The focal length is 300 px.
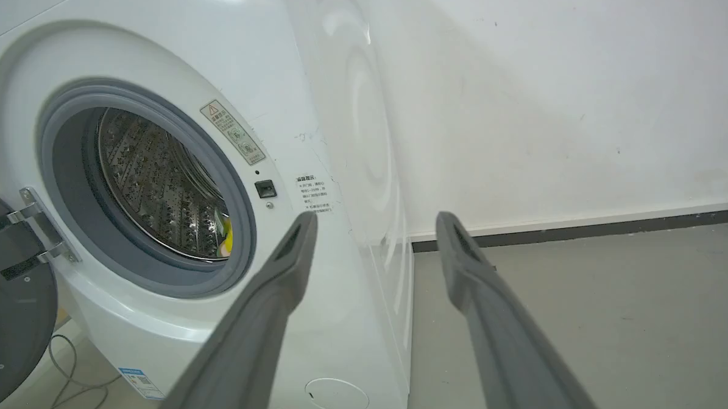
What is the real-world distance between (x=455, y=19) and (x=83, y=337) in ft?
4.769

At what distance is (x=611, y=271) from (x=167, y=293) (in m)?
0.961

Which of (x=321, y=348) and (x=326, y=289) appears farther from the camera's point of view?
(x=321, y=348)

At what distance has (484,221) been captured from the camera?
86.6 centimetres

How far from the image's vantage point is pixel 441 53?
69.6cm

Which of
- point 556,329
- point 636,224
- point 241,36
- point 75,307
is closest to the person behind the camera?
point 241,36

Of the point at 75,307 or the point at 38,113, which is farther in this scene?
the point at 75,307

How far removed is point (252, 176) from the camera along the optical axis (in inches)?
14.13

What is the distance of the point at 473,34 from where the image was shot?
0.668 metres

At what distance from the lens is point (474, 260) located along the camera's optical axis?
0.290 ft

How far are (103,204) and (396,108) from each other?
64.4cm

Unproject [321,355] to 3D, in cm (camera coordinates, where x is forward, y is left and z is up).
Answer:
(46.3, 6.7, -23.4)

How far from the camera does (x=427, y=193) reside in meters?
0.861

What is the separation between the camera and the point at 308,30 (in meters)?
0.284

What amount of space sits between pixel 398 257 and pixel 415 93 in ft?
1.349

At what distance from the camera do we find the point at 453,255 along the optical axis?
0.090m

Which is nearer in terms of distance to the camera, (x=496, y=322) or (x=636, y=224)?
(x=496, y=322)

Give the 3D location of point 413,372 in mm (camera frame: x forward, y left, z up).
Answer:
(615, -103, -348)

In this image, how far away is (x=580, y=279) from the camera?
71.6cm

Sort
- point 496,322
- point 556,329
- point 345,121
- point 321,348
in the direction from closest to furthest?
point 496,322 < point 345,121 < point 321,348 < point 556,329

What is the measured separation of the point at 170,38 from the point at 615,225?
40.76 inches

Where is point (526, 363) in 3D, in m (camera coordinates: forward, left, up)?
(0.063, -0.035, -0.034)

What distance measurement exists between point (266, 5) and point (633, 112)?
0.846 m
